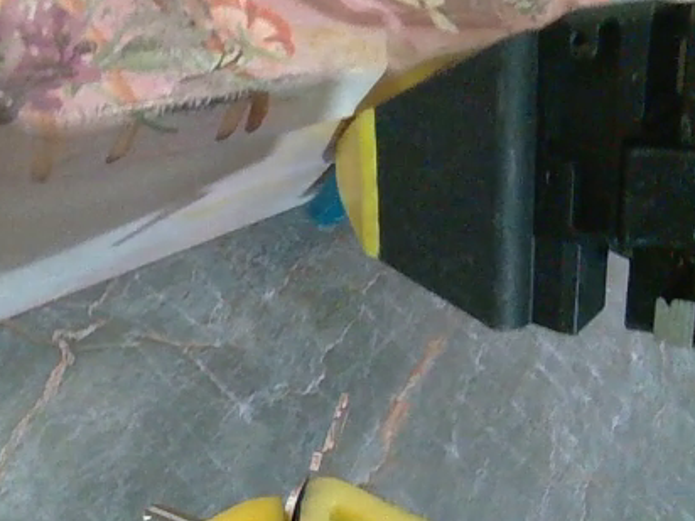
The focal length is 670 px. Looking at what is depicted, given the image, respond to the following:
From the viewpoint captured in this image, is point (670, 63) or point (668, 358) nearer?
point (670, 63)

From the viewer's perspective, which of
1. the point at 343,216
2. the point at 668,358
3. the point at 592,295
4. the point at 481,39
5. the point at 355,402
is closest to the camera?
the point at 592,295

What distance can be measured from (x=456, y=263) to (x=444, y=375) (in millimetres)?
104

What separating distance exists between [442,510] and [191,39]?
16.3cm

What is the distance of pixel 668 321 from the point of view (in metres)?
0.127

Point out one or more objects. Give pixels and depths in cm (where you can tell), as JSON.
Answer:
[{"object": "box", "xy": [93, 69], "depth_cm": 10.0}, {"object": "thin silvery key", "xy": [301, 498]}, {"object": "padlock", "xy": [326, 204], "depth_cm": 22.7}]

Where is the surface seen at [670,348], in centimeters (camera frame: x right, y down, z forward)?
(15.9, 4.4, 34.2)

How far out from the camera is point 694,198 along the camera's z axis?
0.378 ft

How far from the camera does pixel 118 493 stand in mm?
156

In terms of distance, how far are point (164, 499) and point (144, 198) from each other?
7.7 cm

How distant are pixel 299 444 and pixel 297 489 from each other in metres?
0.013

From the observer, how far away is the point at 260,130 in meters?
0.139

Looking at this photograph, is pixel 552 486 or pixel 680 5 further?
pixel 552 486

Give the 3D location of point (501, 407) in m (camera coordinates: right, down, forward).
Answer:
(0.057, 0.054, 0.250)

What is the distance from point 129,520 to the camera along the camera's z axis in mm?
154

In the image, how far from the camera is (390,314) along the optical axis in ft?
0.781

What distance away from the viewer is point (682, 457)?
305mm

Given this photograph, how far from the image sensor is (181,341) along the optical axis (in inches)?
7.24
